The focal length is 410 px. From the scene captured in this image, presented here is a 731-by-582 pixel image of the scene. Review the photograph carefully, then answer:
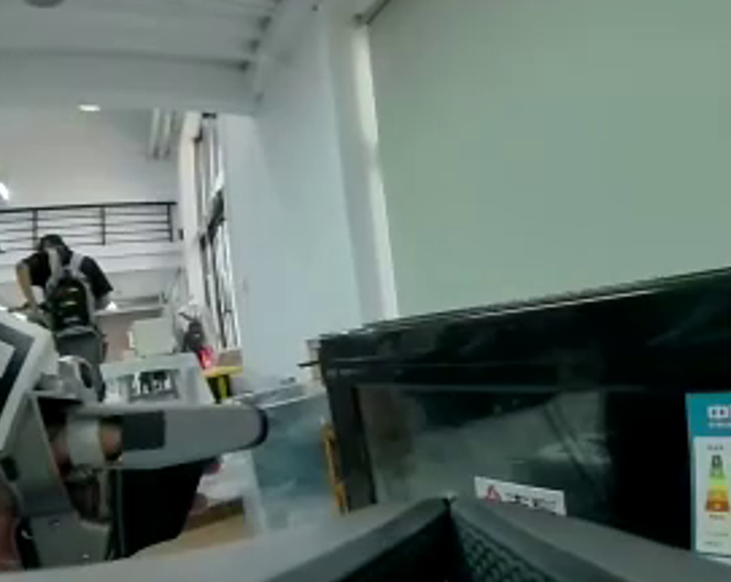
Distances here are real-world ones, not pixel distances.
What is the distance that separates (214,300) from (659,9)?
578.1 centimetres

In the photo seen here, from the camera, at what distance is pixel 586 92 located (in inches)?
37.99

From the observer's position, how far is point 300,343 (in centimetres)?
237.7

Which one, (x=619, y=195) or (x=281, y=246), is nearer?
(x=619, y=195)

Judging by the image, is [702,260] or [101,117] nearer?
[702,260]

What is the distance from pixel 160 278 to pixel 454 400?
23.497ft

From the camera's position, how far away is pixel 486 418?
210 millimetres

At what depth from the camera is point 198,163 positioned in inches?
244.68

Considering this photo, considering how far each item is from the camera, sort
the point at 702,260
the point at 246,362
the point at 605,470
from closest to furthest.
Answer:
the point at 605,470 < the point at 702,260 < the point at 246,362

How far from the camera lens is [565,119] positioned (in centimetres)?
103.4

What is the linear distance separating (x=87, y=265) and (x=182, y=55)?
152.7cm

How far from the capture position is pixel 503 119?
123.0cm

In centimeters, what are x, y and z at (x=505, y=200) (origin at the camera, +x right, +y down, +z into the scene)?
(44.8, -30.0, 125.7)

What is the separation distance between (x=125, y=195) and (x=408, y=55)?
6150 mm

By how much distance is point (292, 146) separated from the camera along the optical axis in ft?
7.38

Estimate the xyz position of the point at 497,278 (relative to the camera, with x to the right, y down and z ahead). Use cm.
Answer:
(43.9, -4.3, 131.4)

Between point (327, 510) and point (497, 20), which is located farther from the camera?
point (327, 510)

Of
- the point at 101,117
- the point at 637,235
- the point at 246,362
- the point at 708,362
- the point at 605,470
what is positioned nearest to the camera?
the point at 708,362

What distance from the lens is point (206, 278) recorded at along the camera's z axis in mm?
5982

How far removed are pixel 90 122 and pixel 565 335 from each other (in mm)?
7860

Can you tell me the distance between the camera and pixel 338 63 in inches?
72.58

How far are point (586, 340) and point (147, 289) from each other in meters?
7.24

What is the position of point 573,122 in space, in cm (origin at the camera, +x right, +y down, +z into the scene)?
(57.2, -49.0, 101.3)
